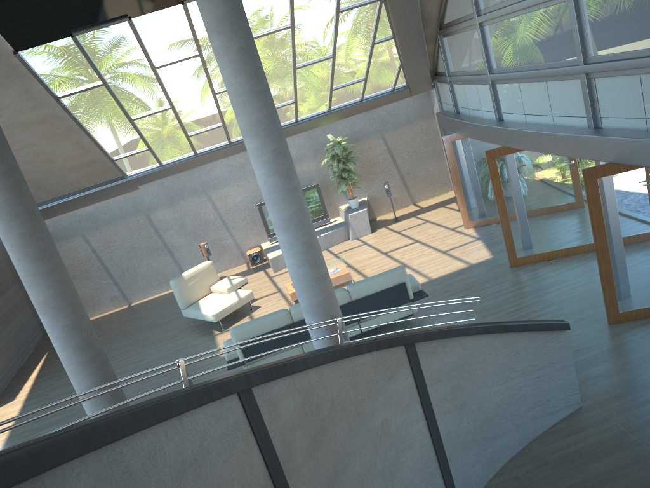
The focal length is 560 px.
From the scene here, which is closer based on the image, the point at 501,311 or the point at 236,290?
the point at 501,311

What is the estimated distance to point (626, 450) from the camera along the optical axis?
16.2 feet

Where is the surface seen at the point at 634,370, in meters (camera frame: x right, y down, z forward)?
(3.24, 1.33, 5.90)

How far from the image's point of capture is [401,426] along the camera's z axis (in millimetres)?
4166

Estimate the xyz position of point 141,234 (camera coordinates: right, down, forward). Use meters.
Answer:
(-4.37, -0.22, 13.44)

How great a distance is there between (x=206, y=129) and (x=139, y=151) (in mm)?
1364

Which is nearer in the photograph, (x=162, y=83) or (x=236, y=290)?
(x=162, y=83)

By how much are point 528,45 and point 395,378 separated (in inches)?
213

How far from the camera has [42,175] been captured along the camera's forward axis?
10.7m

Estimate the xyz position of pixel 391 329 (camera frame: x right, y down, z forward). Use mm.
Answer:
(992, 1276, 8416)

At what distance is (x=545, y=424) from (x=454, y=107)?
24.5 ft

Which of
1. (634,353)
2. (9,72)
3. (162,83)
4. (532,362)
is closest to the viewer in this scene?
(532,362)

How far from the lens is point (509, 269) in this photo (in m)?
9.18

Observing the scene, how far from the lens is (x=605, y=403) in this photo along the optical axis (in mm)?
5565

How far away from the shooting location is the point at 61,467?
4.92 feet

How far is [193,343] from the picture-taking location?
1021cm

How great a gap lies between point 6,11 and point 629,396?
8116mm

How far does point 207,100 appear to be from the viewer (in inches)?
401

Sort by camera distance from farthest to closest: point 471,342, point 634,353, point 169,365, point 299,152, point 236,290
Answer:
point 299,152
point 236,290
point 634,353
point 471,342
point 169,365

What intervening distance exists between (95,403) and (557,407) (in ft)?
14.6

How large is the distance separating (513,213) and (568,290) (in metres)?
1.57

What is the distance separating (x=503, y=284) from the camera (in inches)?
343

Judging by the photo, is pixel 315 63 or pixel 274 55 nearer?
pixel 274 55
